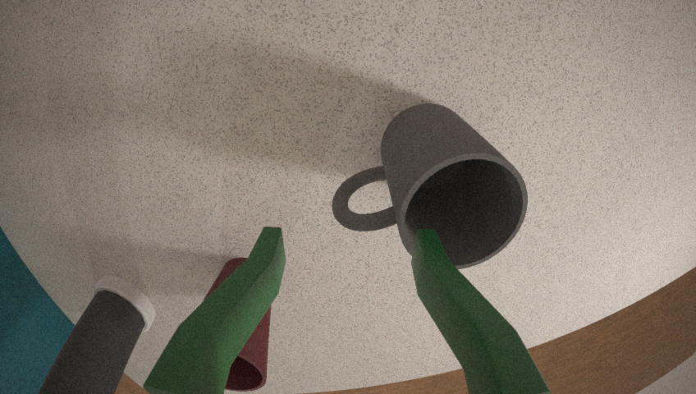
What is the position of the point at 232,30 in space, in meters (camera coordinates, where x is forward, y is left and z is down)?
(0.190, 0.079, -0.114)

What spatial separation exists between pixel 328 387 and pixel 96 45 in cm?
50.5

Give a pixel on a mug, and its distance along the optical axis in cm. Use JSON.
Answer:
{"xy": [449, 198], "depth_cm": 22.7}

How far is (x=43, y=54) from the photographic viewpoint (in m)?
0.18

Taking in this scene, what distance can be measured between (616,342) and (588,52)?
8.426 ft

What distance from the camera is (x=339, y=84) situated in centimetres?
21.1

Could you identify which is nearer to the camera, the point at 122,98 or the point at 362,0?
the point at 362,0

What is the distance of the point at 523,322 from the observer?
1.149 ft

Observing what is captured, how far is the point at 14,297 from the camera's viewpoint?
0.33 metres

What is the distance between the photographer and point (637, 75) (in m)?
0.19

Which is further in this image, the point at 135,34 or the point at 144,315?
the point at 144,315

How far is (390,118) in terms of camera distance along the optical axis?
0.733 feet

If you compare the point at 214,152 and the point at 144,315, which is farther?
the point at 144,315

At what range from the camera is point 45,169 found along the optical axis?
0.777 feet

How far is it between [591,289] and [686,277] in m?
2.36

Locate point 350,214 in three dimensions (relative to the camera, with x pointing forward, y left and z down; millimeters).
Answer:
(177, -1, 10)

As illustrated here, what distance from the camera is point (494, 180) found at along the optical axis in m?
0.19

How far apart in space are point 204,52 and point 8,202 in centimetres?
38.1
